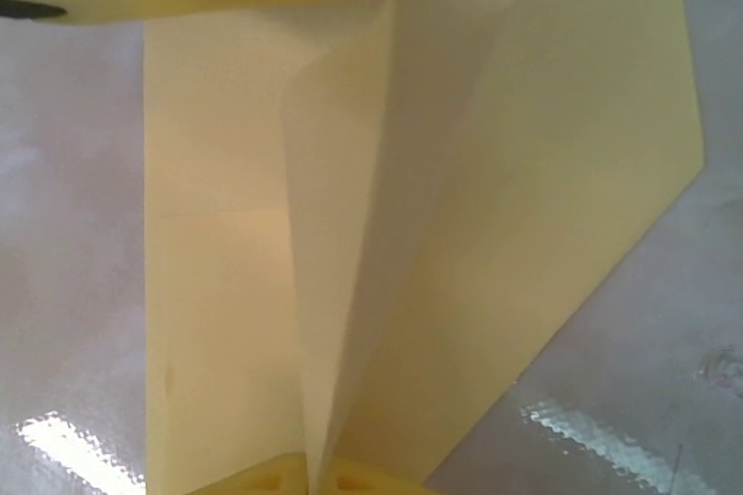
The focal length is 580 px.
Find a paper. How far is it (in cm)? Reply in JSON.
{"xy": [576, 146], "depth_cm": 9.5}
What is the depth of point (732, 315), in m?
0.089
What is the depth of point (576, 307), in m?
0.092
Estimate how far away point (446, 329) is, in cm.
9.5
